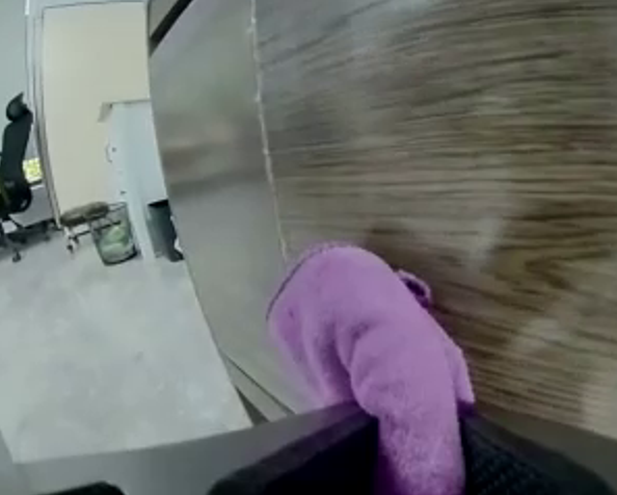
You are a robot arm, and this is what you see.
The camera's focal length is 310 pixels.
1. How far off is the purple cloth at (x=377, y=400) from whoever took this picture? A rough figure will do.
9 centimetres
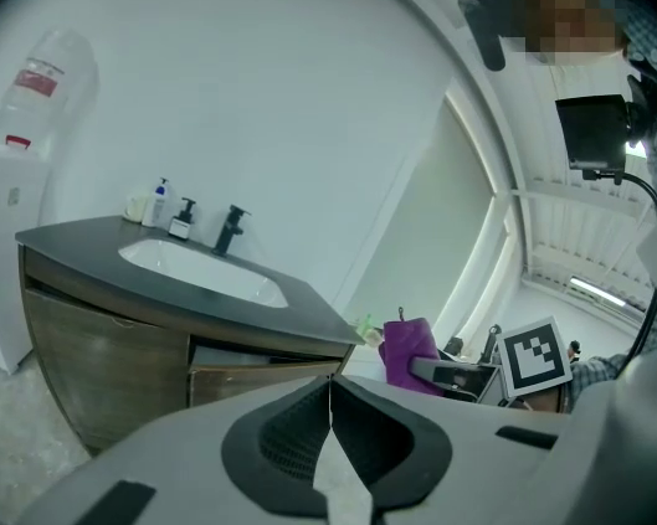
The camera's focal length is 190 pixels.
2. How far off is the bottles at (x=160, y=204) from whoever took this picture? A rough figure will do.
54 centimetres
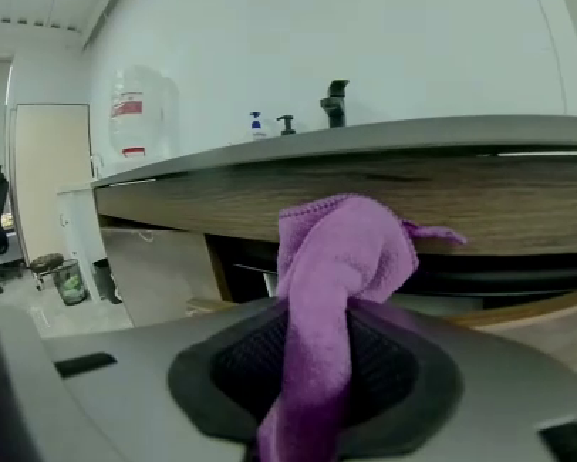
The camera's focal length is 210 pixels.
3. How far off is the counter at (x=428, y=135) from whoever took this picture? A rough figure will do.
7 centimetres
